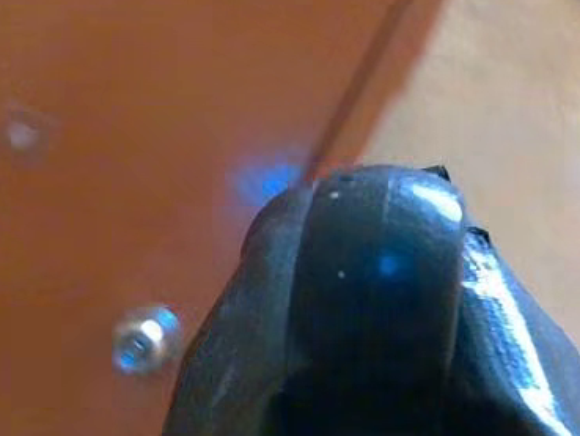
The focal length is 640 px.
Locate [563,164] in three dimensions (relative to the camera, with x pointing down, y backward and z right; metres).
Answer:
(-0.052, -0.603, 0.263)

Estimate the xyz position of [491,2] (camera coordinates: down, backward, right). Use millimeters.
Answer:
(-214, -611, 199)

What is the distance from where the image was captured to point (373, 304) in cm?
5.9

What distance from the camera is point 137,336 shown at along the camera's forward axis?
23.11 inches

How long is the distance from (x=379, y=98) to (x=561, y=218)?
0.692 ft

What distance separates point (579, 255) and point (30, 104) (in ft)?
1.760

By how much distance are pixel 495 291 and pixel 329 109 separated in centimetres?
52.7

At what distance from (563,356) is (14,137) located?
0.611m

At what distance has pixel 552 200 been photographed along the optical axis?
603 mm

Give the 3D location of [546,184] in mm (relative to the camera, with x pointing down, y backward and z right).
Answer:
(-32, -604, 246)

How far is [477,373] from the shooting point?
61 millimetres

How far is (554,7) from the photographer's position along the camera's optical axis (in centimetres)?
60.3

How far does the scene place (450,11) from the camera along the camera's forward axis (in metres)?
0.616

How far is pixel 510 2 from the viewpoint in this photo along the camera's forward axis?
0.608 m

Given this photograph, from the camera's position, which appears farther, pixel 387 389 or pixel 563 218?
pixel 563 218

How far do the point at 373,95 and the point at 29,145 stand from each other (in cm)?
32.2

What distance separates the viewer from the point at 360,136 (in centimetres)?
57.7

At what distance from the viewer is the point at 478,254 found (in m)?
0.072

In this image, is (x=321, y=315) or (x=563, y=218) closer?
(x=321, y=315)

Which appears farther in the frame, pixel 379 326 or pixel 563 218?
pixel 563 218

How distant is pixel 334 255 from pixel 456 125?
1.914 ft
